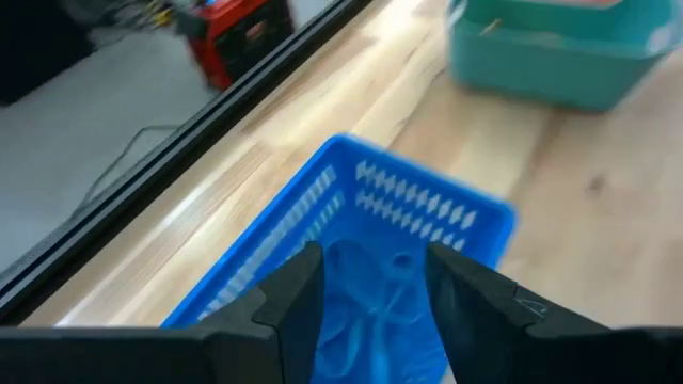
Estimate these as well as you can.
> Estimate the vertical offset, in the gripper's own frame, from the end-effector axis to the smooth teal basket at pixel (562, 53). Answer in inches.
up 2.6in
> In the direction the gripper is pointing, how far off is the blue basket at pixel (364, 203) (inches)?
roughly 4.7in
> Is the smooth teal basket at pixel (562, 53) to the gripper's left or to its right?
right
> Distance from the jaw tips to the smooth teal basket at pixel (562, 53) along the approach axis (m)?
roughly 0.159m
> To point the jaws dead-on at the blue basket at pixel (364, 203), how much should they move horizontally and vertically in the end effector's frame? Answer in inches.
right 0.1in, down 1.1in
